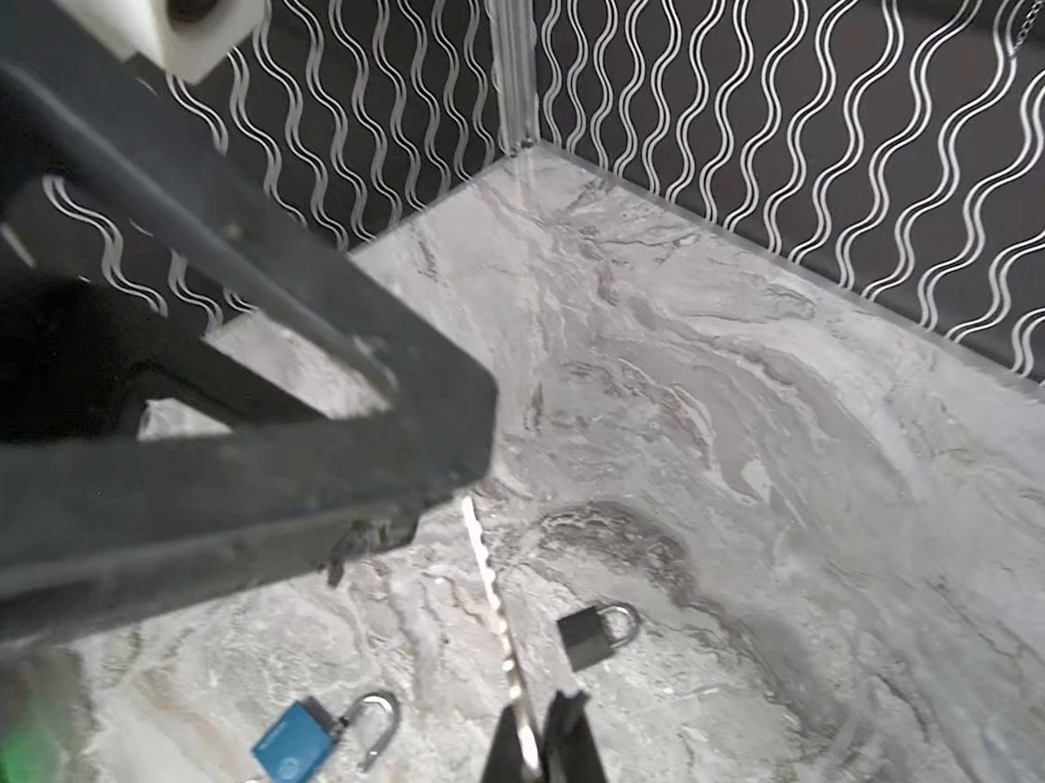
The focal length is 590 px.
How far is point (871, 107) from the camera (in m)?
0.512
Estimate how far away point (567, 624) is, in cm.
39.3
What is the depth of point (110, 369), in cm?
11.8
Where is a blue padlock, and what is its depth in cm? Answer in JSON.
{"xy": [296, 746], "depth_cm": 35.1}
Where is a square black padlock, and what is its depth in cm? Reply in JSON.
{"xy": [590, 643], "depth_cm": 38.6}
